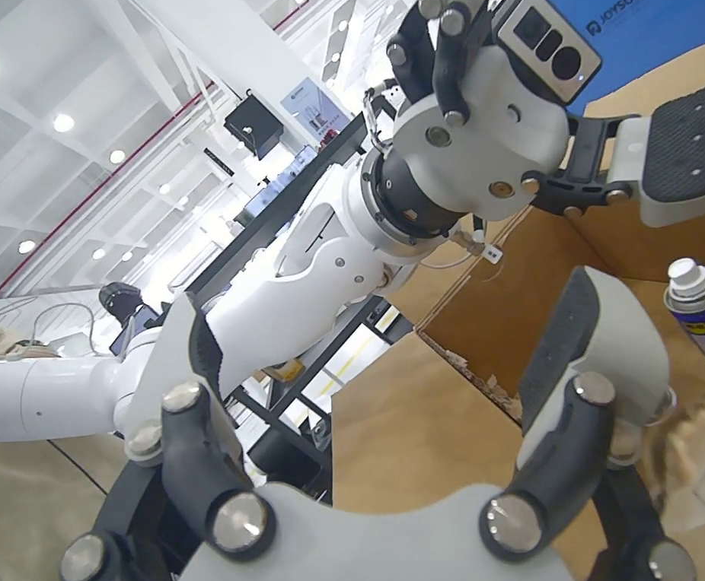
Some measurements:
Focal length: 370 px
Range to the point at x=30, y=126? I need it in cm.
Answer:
Approx. 395.1 cm
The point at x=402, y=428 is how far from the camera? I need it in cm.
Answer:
Approx. 28.0 cm
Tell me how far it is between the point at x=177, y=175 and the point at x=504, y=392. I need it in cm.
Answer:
Approx. 590.6 cm
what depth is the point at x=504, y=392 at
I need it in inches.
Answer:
Approx. 17.7 in
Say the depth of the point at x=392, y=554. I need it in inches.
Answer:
Approx. 2.2 in
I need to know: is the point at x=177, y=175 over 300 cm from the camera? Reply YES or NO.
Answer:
YES
